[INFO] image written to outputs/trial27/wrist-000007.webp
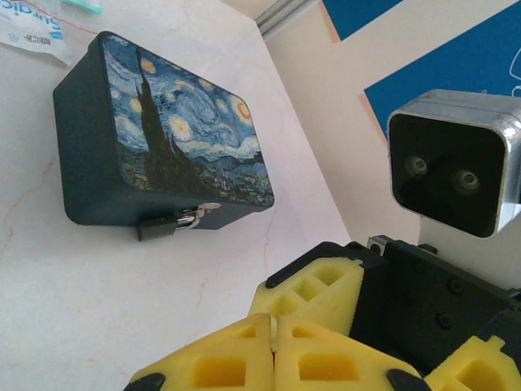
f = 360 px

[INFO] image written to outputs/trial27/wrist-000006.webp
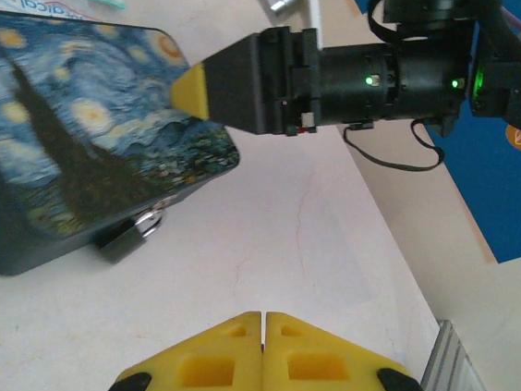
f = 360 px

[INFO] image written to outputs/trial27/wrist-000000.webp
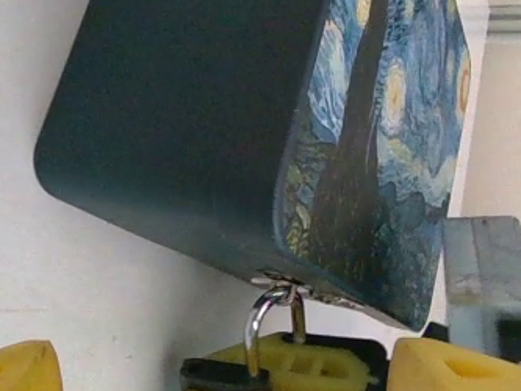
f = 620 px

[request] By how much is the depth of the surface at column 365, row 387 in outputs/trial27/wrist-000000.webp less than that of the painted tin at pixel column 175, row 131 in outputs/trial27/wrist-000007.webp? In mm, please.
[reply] 61 millimetres
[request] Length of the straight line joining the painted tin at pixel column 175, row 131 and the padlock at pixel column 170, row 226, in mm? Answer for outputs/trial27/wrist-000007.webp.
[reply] 76 millimetres
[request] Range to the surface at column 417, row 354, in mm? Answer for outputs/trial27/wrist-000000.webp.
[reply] 87 millimetres
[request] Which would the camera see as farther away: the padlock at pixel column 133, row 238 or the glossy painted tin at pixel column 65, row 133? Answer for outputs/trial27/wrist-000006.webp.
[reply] The padlock
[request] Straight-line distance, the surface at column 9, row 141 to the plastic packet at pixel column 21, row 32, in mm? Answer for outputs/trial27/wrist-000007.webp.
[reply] 99 millimetres
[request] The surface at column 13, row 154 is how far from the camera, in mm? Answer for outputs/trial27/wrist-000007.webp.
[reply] 250 millimetres
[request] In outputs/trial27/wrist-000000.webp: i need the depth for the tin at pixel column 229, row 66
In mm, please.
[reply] 135 millimetres
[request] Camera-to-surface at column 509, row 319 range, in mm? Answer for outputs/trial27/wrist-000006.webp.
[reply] 647 millimetres
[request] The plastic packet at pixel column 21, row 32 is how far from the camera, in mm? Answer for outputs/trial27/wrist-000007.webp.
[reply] 285 millimetres
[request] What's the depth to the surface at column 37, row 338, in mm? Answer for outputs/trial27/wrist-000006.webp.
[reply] 208 millimetres
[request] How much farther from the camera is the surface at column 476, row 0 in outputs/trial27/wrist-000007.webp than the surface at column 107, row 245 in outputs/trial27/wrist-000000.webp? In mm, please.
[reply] 400 millimetres
